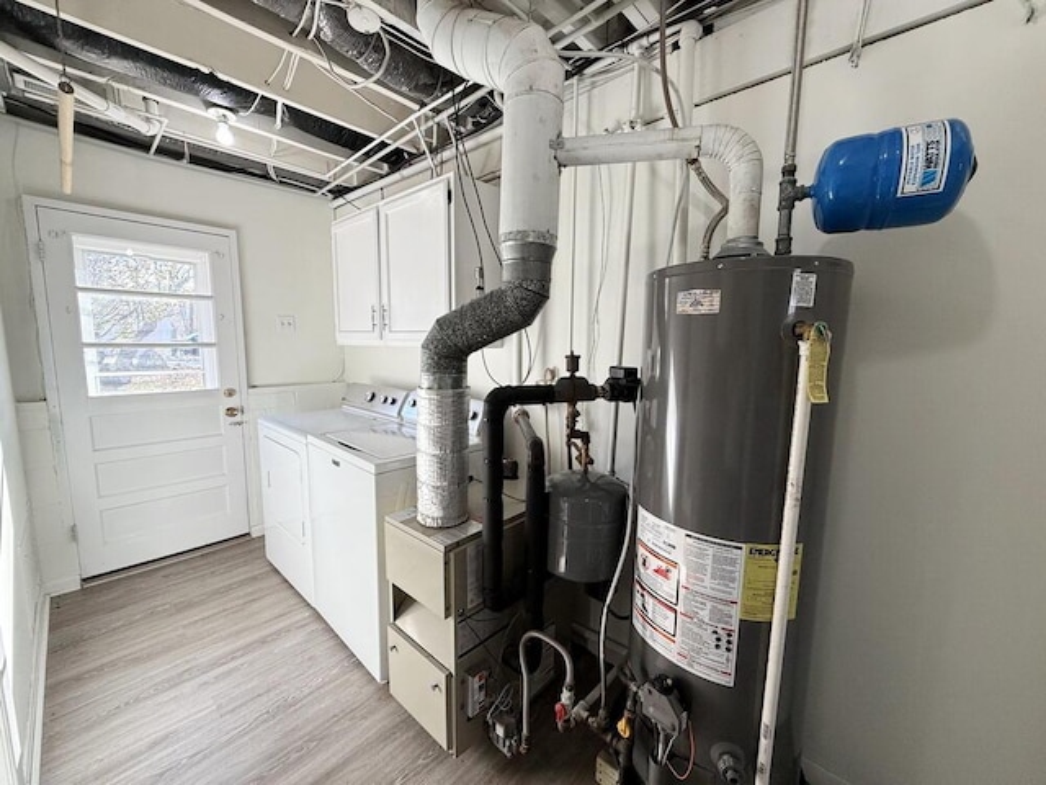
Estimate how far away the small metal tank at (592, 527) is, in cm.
130.5
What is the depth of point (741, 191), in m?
1.041
